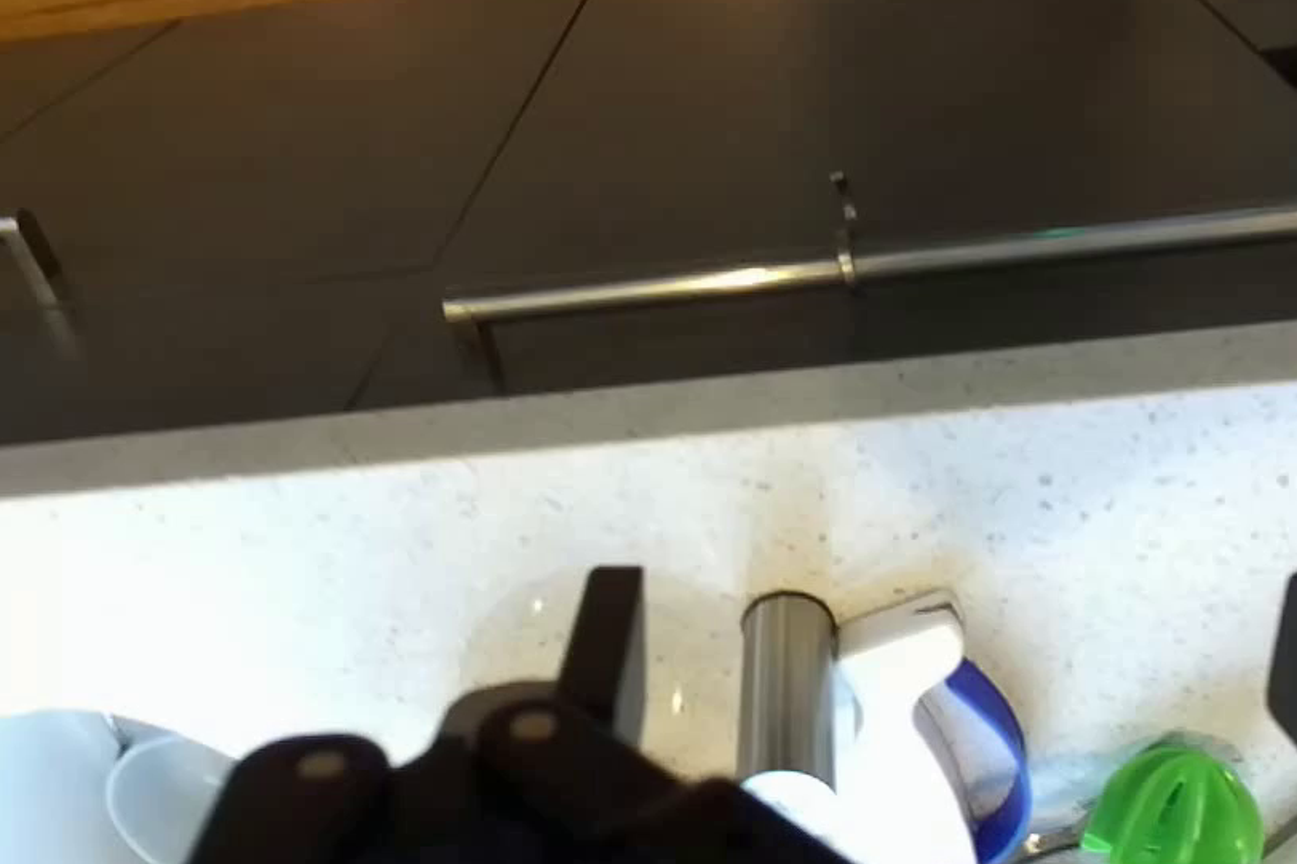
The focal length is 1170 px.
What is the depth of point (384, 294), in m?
0.529
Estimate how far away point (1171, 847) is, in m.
0.416
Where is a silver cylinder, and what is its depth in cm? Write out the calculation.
Location: (786, 622)
Edges: (742, 687), (830, 688)
Apparent span = √((830 − 742)² + (688 − 687)²) = 88 px
Actual span ≈ 2.9 cm
Depth = focal length × actual span / apparent span = 1170 × 2.9 / 88 = 38.6 cm
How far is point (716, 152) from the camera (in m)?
0.621
